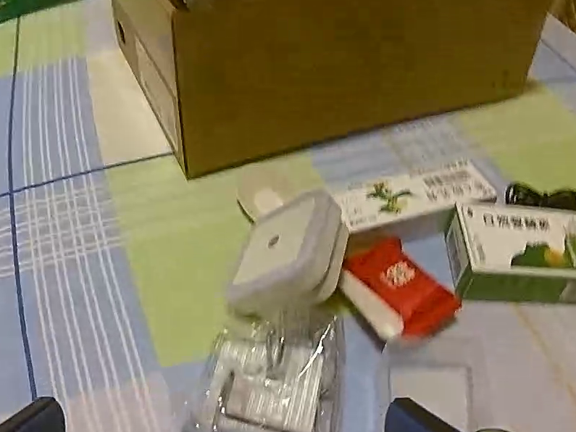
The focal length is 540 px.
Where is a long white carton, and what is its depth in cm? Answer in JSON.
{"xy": [412, 196], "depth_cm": 32.8}
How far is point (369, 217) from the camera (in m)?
0.317
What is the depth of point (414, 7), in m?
0.321
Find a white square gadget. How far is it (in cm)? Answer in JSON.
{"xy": [285, 251], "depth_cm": 27.3}
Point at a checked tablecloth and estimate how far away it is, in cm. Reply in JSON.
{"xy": [57, 187], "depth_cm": 37.6}
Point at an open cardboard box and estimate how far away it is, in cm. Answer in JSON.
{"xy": [340, 49], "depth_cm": 33.0}
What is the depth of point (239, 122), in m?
0.352
